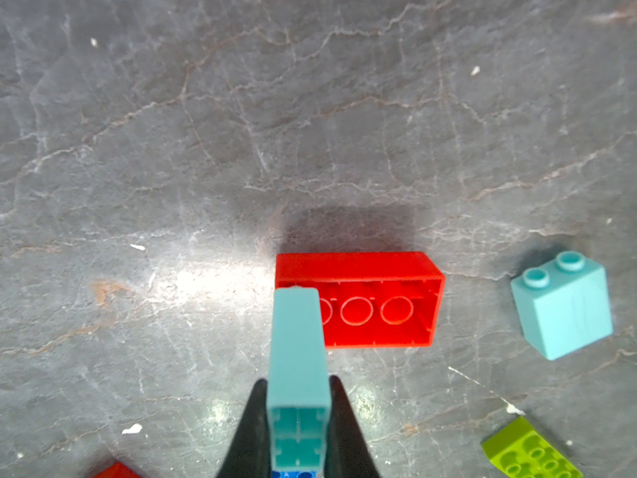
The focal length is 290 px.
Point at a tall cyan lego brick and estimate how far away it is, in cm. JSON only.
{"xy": [297, 380], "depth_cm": 7.4}
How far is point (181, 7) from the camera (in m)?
0.097
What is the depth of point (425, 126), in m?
0.116
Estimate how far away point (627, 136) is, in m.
0.122
